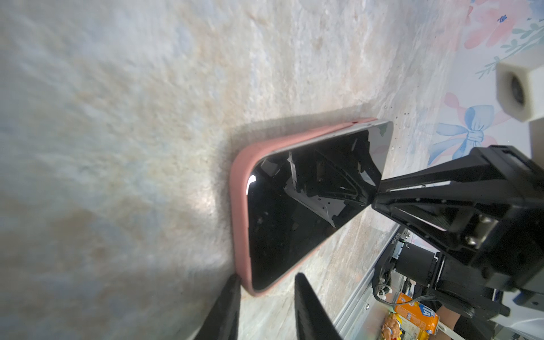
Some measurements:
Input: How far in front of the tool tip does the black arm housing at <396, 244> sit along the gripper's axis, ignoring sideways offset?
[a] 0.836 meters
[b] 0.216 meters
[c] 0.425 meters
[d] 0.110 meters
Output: b
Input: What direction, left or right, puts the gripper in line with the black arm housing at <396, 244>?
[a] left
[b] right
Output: b
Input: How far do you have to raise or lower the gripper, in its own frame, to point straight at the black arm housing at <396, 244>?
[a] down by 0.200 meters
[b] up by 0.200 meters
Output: a
